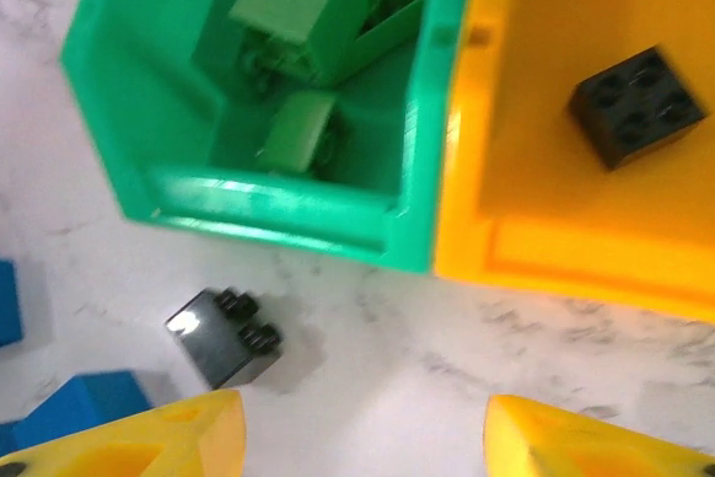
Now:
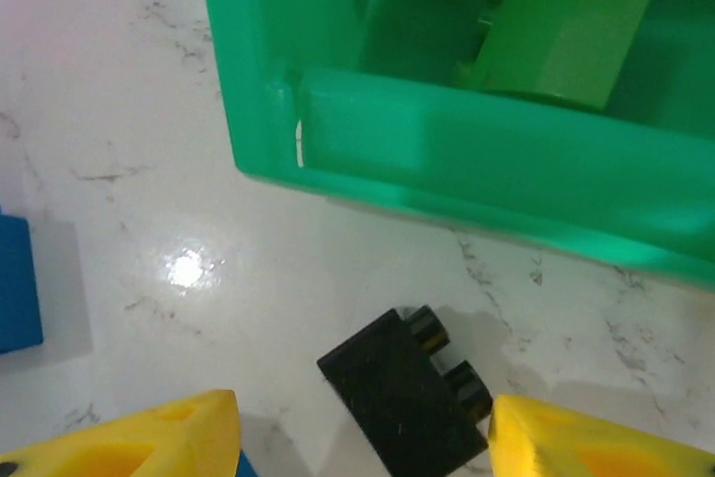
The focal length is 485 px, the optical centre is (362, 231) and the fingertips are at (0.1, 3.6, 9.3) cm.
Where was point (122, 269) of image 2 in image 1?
[73, 288]
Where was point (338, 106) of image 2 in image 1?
[171, 181]
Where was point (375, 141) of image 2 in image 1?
[190, 198]
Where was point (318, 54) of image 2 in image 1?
[161, 152]
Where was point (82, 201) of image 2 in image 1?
[48, 247]
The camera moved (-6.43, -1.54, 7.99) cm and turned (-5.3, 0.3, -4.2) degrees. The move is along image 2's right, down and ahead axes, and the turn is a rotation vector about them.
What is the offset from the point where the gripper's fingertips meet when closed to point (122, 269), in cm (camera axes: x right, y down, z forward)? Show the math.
Match in image 1: (73, 288)
Lens distortion: small
Without the rotation = (73, 288) rotated by (5.3, -0.3, 4.2) degrees = (69, 222)
Parallax in x = 69 - 122 = -53 px
Pixels from centre = 69 - 362 = -293 px
Depth = (focal length * move right - pixels from centre * move ahead) / parallax = (485 * (-6.43) - (-293) * 7.99) / (-53) = (-3118.55 - (-2341.07)) / (-53) = -777.48 / (-53) = 14.7 cm
Right of the camera = (x - centre x) * depth / focal length = (122 - 362) * 14.7 / 485 = -7.3 cm
Down from the camera = (y - centre y) * depth / focal length = (269 - 231) * 14.7 / 485 = 1.2 cm
Offset = (right, down, depth) - fingertips = (-7.3, 1.2, 14.7) - (0.1, 3.6, 9.3) = (-7.4, -2.4, 5.4) cm
Between the fingers? no
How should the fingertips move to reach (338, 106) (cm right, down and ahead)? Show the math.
Match in image 1: (171, 181)
Lens distortion: small
Without the rotation = (171, 181) rotated by (5.3, -0.3, 4.2) degrees = (171, 121)
Parallax in x = 171 - 338 = -167 px
Pixels from centre = 171 - 362 = -191 px
Depth = (focal length * move right - pixels from centre * move ahead) / parallax = (485 * (-6.43) - (-191) * 7.99) / (-167) = (-3118.55 - (-1526.09)) / (-167) = -1592.46 / (-167) = 9.5 cm
Right of the camera = (x - centre x) * depth / focal length = (338 - 362) * 9.5 / 485 = -0.5 cm
Down from the camera = (y - centre y) * depth / focal length = (106 - 231) * 9.5 / 485 = -2.4 cm
Offset = (right, down, depth) - fingertips = (-0.5, -2.4, 9.5) - (0.1, 3.6, 9.3) = (-0.6, -6.0, 0.2) cm
Between the fingers? no
